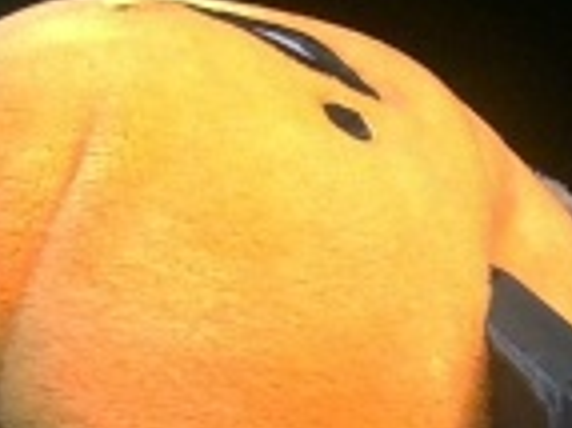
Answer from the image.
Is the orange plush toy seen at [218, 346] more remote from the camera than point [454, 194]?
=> no
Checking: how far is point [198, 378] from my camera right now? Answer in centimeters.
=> 7 cm
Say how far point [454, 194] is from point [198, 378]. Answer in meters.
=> 0.04 m
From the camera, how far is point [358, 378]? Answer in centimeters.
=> 8 cm
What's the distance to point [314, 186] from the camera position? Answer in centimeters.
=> 8 cm
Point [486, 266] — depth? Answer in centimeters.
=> 9 cm
